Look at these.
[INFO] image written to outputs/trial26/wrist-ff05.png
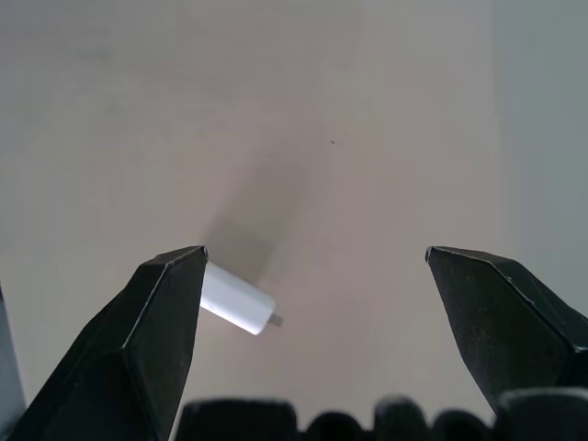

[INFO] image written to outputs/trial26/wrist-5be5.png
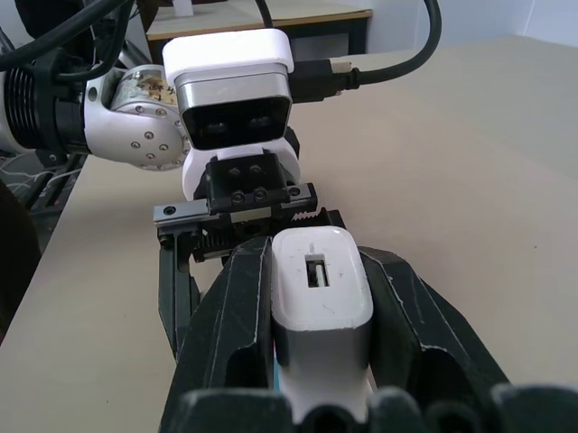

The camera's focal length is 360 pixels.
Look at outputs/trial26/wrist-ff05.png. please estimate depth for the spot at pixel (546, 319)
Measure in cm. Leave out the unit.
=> 6.2
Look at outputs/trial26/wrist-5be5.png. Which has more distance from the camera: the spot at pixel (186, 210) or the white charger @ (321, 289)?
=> spot at pixel (186, 210)
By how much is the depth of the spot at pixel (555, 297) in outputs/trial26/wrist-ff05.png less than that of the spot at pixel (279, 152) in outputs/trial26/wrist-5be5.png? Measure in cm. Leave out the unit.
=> 12.3
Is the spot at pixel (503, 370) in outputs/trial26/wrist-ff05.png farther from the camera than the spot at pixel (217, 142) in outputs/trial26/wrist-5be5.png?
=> No.
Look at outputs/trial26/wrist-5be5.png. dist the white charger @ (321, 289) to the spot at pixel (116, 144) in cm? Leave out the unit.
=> 19.6
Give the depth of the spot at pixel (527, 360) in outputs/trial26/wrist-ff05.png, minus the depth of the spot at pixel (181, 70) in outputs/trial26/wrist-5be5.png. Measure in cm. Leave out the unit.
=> -5.6
